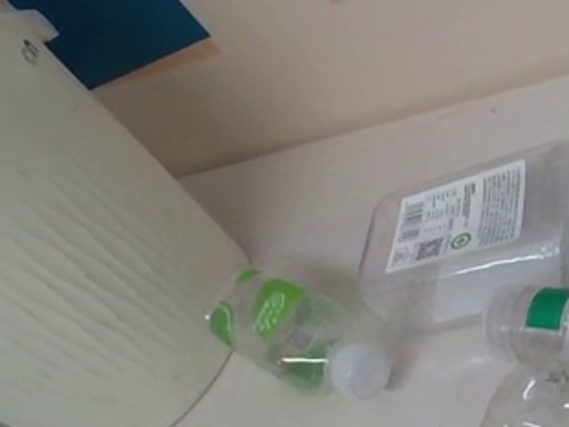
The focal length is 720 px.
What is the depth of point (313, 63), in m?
0.592
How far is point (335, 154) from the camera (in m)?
0.634
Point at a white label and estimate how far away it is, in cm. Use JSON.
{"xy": [471, 213], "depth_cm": 40.8}
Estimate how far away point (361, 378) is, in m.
0.409
